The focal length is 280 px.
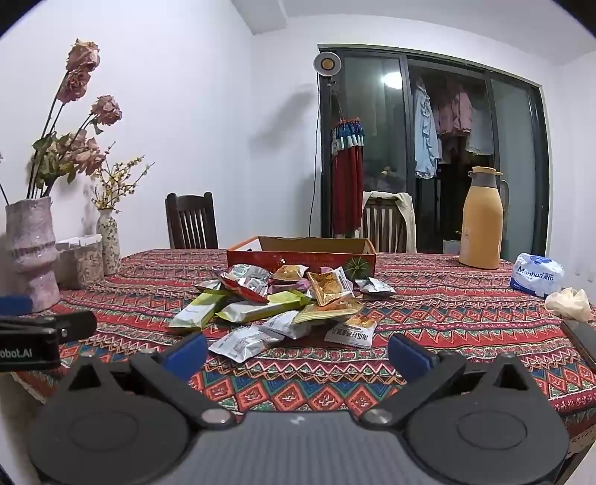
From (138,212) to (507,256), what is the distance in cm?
291.1

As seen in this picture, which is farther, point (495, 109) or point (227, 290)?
point (495, 109)

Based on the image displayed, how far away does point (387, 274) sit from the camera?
2.163 ft

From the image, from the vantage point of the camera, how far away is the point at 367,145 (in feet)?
6.973

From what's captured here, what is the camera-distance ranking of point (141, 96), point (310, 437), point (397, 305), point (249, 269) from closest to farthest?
1. point (310, 437)
2. point (397, 305)
3. point (249, 269)
4. point (141, 96)

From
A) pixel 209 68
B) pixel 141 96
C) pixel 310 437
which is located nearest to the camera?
pixel 310 437

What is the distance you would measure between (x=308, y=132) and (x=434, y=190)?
2.197 meters

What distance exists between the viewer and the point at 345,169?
1689 mm

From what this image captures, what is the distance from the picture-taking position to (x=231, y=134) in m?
1.745

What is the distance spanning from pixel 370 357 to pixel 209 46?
6.072 ft

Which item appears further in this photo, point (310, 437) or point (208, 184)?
point (208, 184)

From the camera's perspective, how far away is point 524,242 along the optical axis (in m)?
2.037

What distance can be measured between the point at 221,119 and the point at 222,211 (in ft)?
2.023

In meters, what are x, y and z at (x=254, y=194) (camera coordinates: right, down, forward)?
(-0.369, -0.614, 2.189)

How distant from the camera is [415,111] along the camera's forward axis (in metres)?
2.213

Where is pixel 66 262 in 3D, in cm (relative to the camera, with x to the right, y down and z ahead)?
(-58.3, -1.7, 51.1)

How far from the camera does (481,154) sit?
2.461 meters

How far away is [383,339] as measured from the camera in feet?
1.145

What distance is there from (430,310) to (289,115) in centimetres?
209.4

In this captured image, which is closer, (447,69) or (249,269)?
(249,269)

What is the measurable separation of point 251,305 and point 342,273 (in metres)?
0.171

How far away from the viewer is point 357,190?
5.610 ft

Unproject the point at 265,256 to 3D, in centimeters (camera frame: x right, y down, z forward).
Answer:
(-7.5, -2.8, 59.9)
